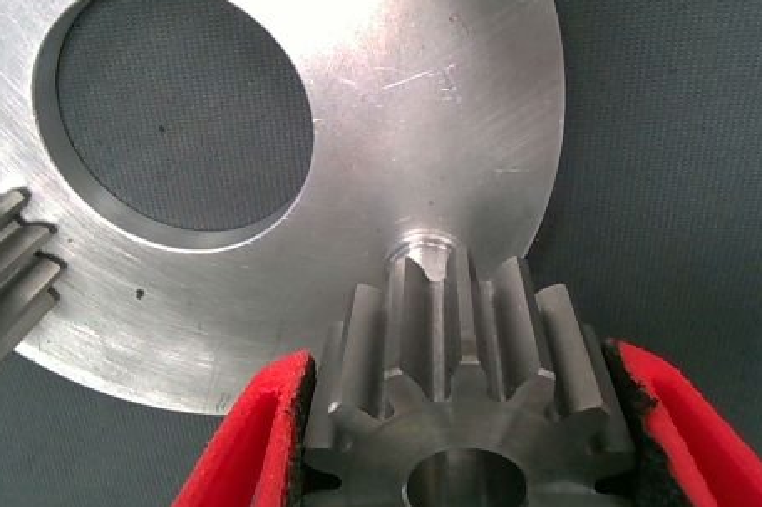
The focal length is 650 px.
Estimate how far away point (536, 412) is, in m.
0.075
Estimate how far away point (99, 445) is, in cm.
16.0
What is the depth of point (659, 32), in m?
0.109
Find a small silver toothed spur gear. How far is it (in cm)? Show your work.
Position in the image: (451, 442)
Edge pixels: (316, 384), (631, 447)
Apparent size = sqrt((631 - 316)**2 + (447 - 384)**2) = 321 px
True size ~ 4.0 cm
Depth = focal length * true size / apparent size = 650 * 4.0 / 321 = 8.1 cm
